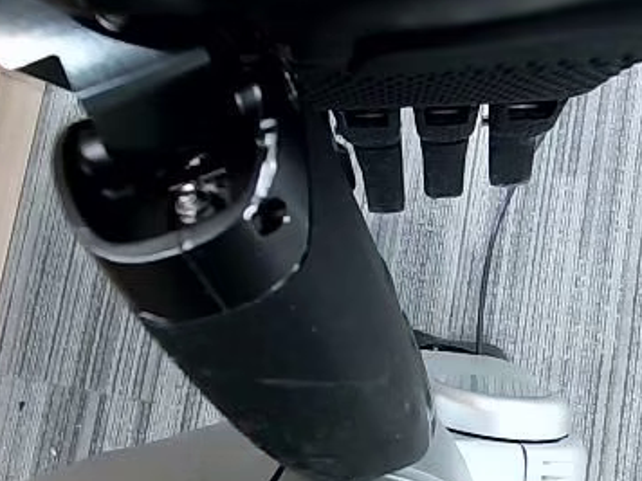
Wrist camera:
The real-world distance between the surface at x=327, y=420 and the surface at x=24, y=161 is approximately 69 centimeters.
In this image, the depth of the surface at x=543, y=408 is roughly 26 centimeters.
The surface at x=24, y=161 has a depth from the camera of 67 centimeters.
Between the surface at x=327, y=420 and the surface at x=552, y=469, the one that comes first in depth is the surface at x=327, y=420.
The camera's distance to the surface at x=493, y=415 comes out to 25 centimeters.
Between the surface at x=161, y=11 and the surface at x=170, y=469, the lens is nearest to the surface at x=161, y=11.
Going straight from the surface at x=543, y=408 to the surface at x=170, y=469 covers 20 centimeters.
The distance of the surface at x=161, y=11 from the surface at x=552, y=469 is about 27 centimeters.
